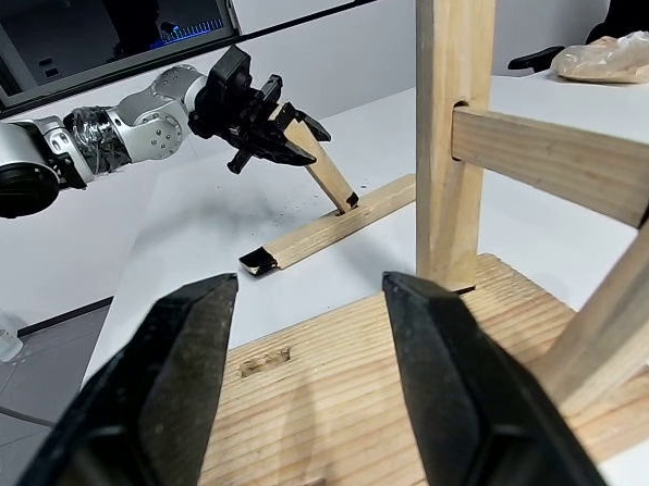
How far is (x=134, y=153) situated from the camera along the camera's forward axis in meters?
0.364

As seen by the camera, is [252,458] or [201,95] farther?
[201,95]

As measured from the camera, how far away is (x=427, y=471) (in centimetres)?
7.2

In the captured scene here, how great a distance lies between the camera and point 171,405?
0.059 m

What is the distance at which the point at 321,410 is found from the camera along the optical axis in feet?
0.572

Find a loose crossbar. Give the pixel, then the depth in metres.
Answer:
(322, 167), 0.339 metres

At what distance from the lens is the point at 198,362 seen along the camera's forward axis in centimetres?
7.1

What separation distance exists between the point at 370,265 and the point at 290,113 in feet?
0.537

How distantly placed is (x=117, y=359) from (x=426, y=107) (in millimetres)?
178

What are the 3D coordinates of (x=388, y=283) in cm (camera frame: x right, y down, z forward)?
(2.0, 1.2, 10.1)

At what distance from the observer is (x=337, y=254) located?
1.077 feet

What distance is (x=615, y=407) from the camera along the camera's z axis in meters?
0.142

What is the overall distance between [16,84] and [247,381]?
5.337 ft

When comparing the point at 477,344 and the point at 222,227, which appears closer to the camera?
the point at 477,344

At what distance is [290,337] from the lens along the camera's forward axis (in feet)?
0.743

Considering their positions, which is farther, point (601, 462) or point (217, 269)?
point (217, 269)

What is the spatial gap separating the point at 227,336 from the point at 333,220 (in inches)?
10.73

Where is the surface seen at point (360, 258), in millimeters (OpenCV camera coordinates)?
(35, 15, 316)
